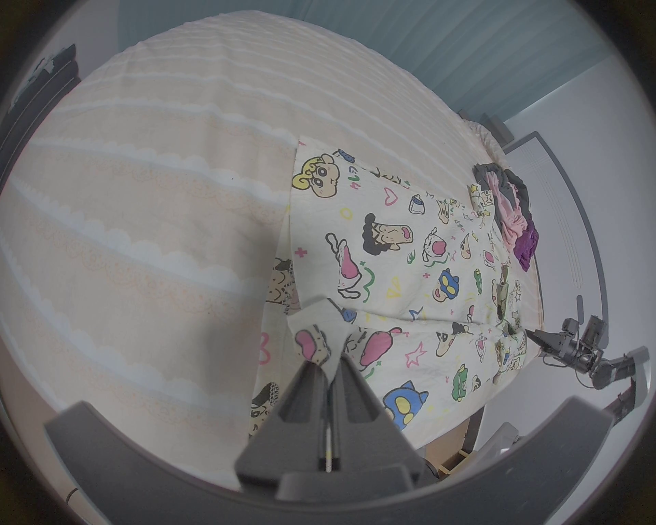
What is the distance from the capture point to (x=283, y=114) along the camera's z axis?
16.8cm

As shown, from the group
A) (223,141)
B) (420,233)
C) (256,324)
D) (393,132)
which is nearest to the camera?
(256,324)

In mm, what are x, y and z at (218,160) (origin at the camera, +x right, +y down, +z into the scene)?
(-94, -88, 124)

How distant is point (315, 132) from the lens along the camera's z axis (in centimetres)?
17.8

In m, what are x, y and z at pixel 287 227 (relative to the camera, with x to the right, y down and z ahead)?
(-0.032, -0.028, 0.135)

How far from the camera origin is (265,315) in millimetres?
112

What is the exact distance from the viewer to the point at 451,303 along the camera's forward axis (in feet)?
0.63

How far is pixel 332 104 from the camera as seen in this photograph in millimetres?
212

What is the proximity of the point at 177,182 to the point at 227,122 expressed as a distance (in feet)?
0.28

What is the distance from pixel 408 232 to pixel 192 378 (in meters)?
0.23

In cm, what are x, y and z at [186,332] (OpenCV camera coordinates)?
(-8.9, 4.4, 8.9)

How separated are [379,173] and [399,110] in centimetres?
29.3

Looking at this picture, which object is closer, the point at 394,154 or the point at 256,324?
the point at 256,324

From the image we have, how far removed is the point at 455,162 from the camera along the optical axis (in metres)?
0.36

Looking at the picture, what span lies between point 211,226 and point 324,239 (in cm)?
8.5

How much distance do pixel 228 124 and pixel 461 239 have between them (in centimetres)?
33.8

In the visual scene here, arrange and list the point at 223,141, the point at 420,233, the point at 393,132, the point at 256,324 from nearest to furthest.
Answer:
1. the point at 256,324
2. the point at 223,141
3. the point at 420,233
4. the point at 393,132

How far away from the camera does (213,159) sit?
122 mm

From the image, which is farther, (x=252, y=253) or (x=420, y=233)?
(x=420, y=233)

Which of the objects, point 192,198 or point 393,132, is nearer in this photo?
point 192,198

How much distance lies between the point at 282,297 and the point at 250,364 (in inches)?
1.97

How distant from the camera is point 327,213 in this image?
0.15 m

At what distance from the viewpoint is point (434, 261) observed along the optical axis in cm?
19.1
